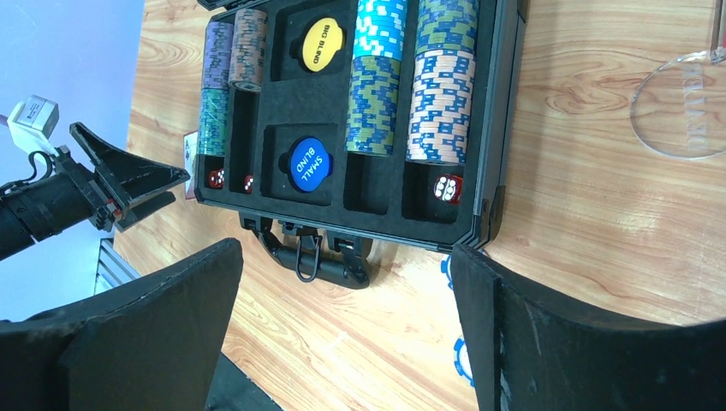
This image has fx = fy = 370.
Input: which is deeper the spot at pixel <502, 383> or the spot at pixel <705, 335>
Output: spot at pixel <502, 383>
Input: Estimate the camera's range to the spot at pixel <491, 393>. (Unit: mm) Just the number.
Output: 100
Input: From where this photo was taken, how far away is the spot at pixel <105, 242> in mm? Just the number.
Output: 720
Input: Estimate the distance from the camera to the spot at pixel <60, 293>. (Unit: mm) Just the number.
Output: 701
Input: Is the spot at pixel <174, 260> set back farther from the camera than the spot at pixel <457, 125>?
Output: yep
